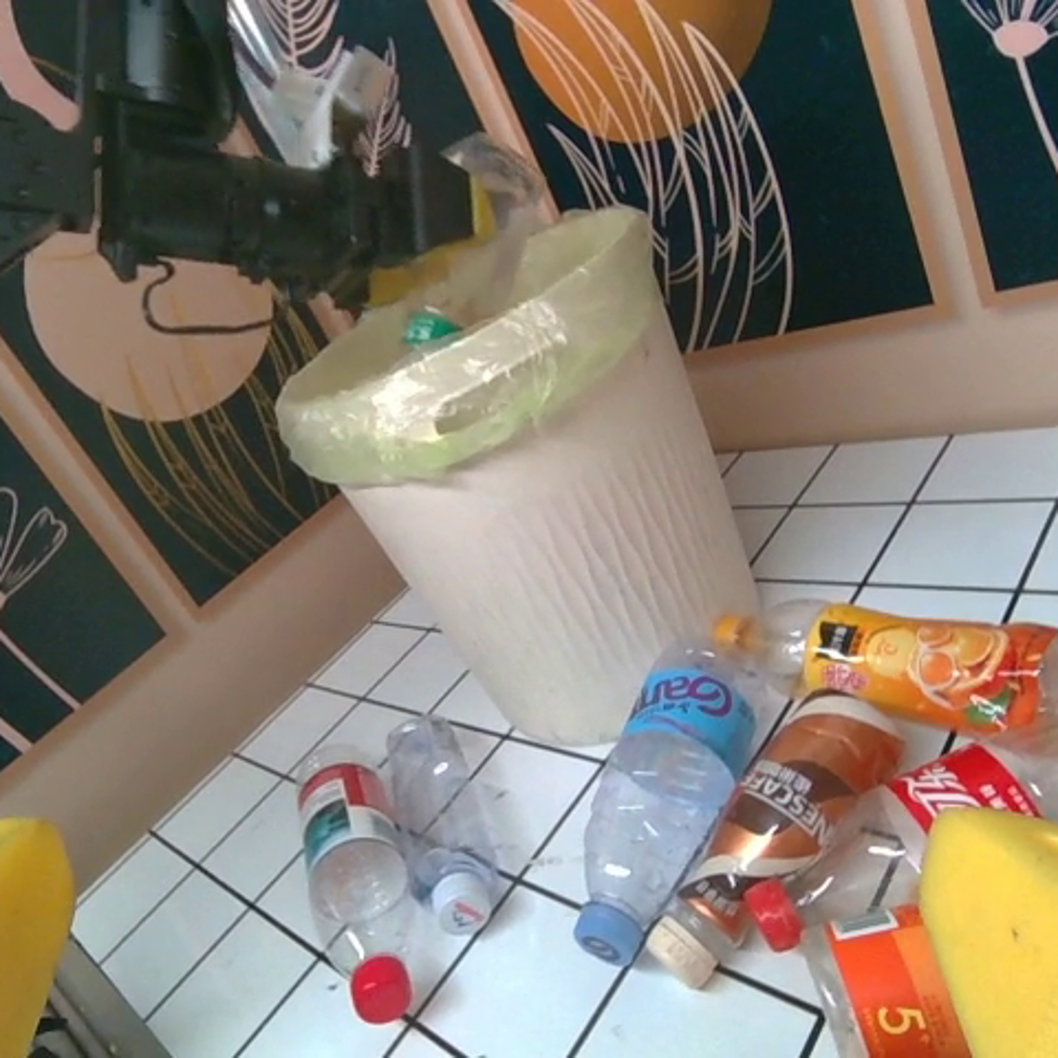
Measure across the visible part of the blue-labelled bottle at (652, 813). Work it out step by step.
True size ≈ 17.8 cm
Edge pixels: (586, 949), (724, 665)
Size in pixels = √((724 - 586)² + (949 - 665)²) = 316 px
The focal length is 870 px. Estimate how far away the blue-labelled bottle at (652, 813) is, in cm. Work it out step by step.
Distance = focal length × true size / size in pixels = 870 × 17.8 / 316 = 49.0 cm
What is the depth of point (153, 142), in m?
0.415
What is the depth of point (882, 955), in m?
0.330
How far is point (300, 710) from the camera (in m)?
0.854
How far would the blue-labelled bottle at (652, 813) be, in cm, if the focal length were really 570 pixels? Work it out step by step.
Distance = focal length × true size / size in pixels = 570 × 17.8 / 316 = 32.1 cm
